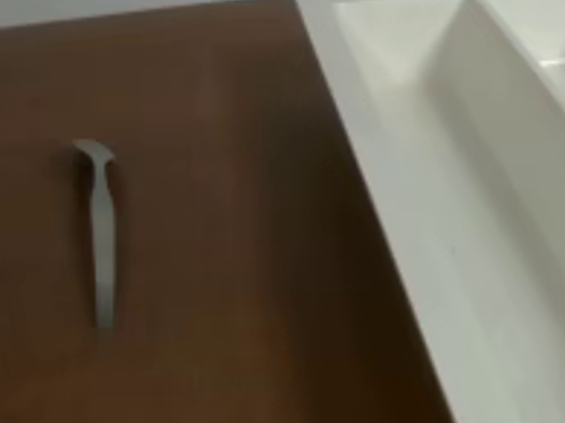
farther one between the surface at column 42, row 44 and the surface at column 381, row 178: the surface at column 42, row 44
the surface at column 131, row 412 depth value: 0.331 metres
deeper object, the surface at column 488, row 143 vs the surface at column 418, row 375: the surface at column 488, row 143
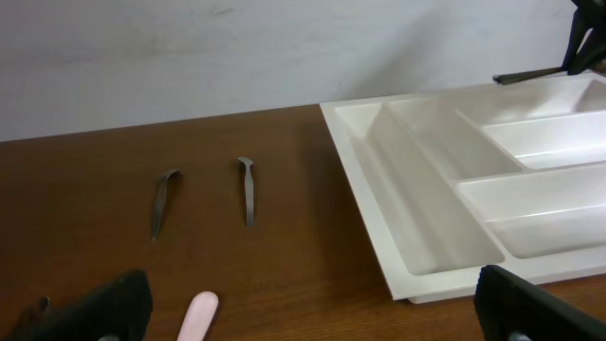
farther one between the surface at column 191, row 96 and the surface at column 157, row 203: the surface at column 191, row 96
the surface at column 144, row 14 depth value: 0.520 metres
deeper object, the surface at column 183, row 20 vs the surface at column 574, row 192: the surface at column 183, row 20
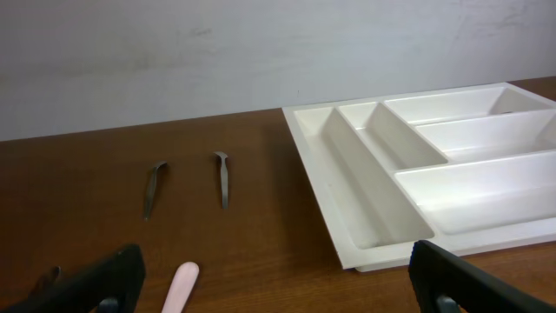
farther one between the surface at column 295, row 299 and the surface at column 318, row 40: the surface at column 318, row 40
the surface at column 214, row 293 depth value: 0.265 metres
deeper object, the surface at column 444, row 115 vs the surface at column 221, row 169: the surface at column 444, row 115
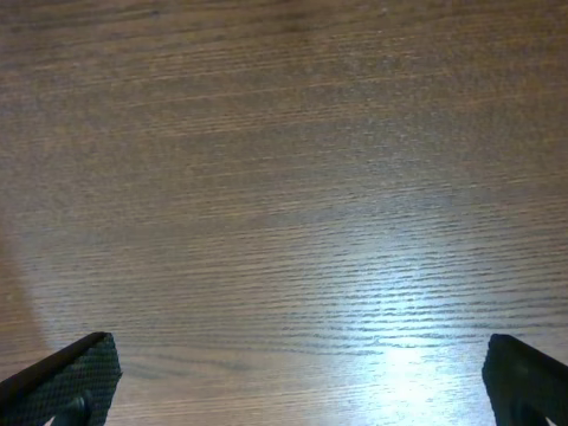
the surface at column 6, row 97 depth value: 0.169 metres
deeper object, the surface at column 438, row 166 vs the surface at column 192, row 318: the surface at column 192, row 318
